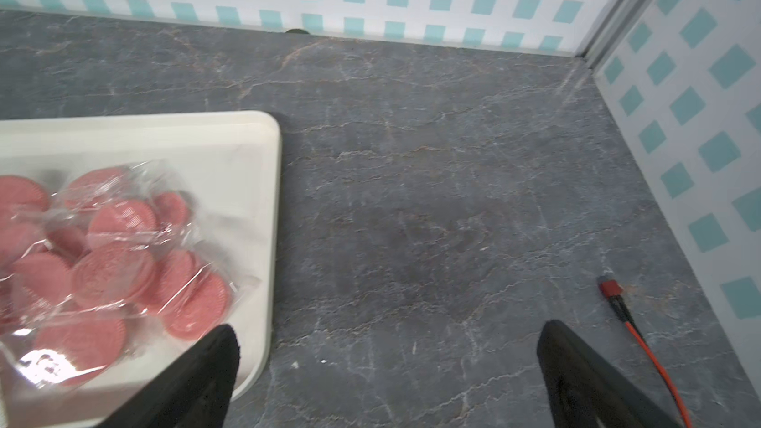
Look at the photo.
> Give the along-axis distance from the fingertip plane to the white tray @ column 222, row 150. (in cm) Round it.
About 22 cm
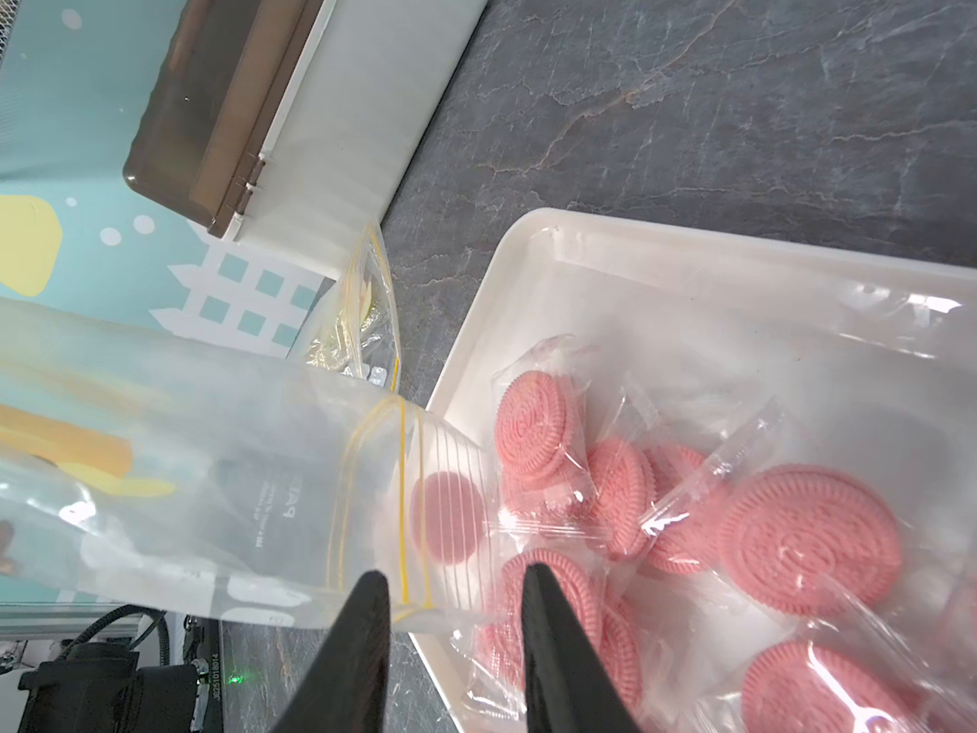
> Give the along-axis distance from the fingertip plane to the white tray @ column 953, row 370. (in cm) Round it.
About 6 cm
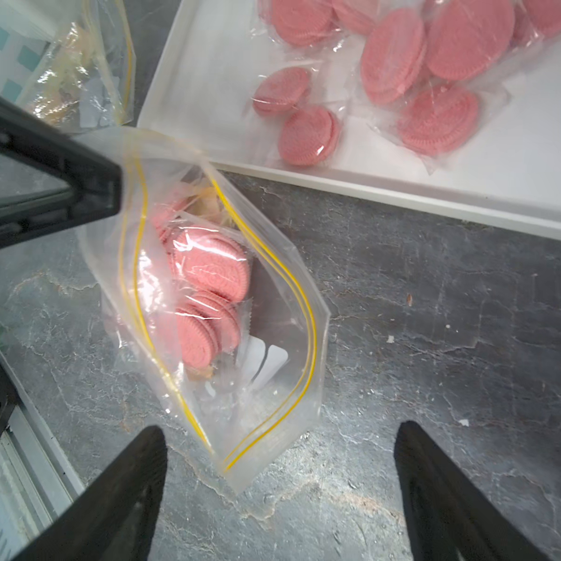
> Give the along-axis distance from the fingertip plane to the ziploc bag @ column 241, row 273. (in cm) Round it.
About 10 cm
